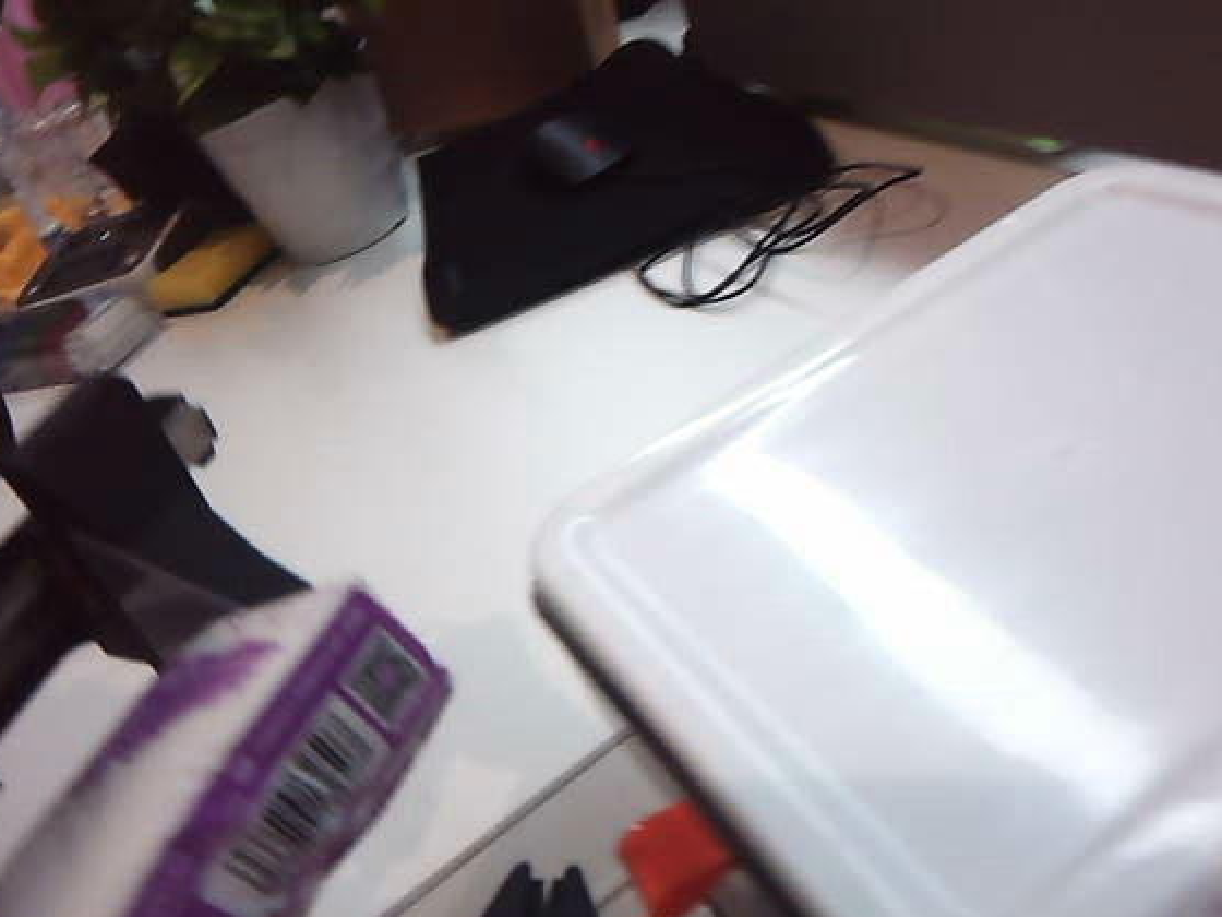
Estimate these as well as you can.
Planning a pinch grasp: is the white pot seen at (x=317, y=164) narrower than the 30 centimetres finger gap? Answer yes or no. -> Yes.
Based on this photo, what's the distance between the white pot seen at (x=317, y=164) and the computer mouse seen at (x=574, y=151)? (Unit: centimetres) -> Around 21.6 centimetres, point to point.
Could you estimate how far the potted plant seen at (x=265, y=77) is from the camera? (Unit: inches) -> Roughly 28.3 inches from the viewpoint.
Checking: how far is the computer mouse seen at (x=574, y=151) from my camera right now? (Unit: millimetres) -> About 727 millimetres.
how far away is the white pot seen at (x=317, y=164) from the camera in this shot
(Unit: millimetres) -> Roughly 787 millimetres.
